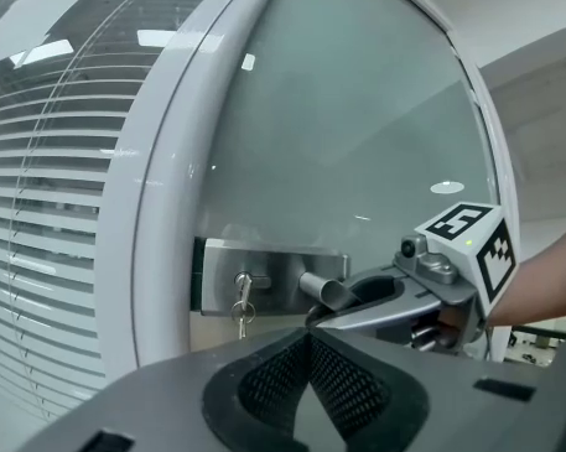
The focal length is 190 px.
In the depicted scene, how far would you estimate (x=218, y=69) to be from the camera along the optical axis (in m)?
0.162

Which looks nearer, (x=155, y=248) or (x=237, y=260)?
(x=155, y=248)

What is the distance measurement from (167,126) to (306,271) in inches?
7.19

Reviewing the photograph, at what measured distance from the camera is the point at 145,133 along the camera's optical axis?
0.128 meters

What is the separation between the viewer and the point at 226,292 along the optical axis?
0.553 feet

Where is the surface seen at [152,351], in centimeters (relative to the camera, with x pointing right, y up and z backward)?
(-10.7, -9.8, -11.8)

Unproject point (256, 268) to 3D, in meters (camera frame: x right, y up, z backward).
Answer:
(-0.025, -0.040, -0.175)

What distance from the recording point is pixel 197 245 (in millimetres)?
164

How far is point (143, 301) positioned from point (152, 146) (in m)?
0.119

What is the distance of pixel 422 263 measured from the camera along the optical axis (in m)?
0.137

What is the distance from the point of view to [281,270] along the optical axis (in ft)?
0.592

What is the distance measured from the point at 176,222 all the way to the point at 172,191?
0.024 metres

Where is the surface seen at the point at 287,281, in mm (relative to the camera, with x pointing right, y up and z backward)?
(4, -56, -181)

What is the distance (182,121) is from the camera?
0.140m

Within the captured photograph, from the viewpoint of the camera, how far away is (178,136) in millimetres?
139

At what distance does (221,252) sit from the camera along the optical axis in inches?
6.64

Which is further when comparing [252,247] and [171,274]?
[252,247]

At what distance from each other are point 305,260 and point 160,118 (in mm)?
186

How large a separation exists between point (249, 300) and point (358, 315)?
102 mm

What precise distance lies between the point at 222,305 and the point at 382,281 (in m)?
0.159

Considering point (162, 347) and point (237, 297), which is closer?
point (162, 347)
